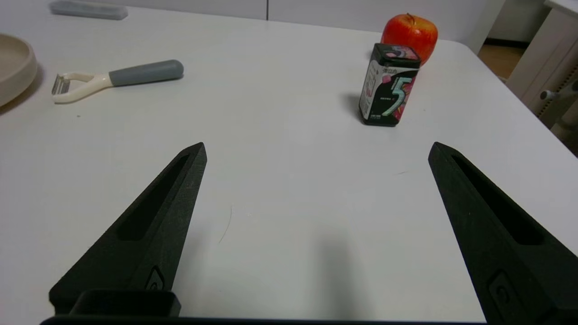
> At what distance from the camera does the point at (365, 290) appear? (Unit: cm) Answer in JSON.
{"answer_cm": 20.0}
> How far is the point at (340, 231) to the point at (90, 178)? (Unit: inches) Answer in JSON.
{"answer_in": 8.6}
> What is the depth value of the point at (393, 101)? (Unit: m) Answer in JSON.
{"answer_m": 0.321}
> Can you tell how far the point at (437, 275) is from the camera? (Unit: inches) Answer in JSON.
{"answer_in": 8.4}
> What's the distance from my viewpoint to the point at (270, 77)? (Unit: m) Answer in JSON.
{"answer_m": 0.416}
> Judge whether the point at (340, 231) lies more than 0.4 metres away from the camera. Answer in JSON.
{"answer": false}
